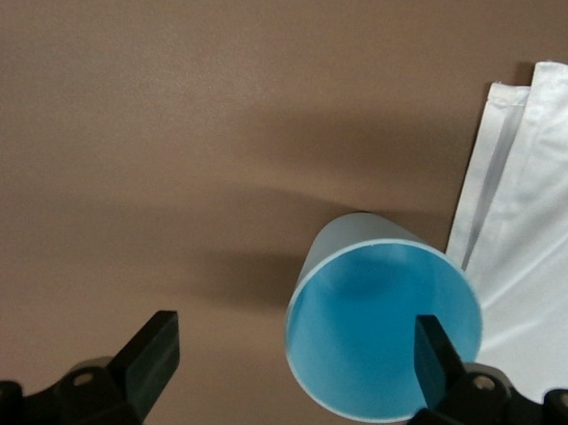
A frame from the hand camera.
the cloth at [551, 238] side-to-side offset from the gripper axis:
right: 14.3 cm
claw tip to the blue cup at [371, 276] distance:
8.2 cm
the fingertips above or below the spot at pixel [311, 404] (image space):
above
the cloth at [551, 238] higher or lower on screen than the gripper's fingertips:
higher
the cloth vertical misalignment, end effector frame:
up: 2.2 cm
